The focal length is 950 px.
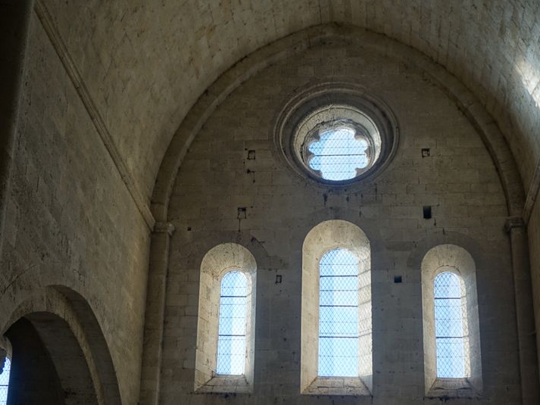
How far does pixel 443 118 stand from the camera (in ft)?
53.7

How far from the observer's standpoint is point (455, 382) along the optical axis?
1487 cm

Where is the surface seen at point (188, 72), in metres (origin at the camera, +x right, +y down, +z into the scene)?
(-1.35, -2.16, 15.78)

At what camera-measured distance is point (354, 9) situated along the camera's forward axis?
16643 mm

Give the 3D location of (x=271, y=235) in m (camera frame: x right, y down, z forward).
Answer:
(0.03, 0.55, 15.76)

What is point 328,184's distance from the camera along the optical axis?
1607 centimetres

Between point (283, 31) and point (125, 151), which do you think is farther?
point (283, 31)

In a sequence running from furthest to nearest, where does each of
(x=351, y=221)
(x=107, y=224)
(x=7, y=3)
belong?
(x=351, y=221) → (x=107, y=224) → (x=7, y=3)

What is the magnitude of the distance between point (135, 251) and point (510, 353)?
6.05 meters

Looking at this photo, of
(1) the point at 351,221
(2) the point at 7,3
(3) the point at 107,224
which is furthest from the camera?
(1) the point at 351,221

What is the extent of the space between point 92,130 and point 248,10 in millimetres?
4353

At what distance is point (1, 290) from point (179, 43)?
6.46 m

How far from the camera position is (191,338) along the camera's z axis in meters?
15.2

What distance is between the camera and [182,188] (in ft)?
53.4

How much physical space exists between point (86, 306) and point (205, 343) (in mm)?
3516

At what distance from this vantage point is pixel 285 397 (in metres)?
14.7

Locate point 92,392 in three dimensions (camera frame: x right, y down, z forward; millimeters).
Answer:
(-2511, 2696, 13513)

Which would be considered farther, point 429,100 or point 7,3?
point 429,100

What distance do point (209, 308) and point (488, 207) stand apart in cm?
494

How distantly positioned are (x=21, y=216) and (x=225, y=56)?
279 inches

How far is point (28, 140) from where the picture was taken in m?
10.5

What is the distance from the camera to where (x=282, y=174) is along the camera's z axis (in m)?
16.2
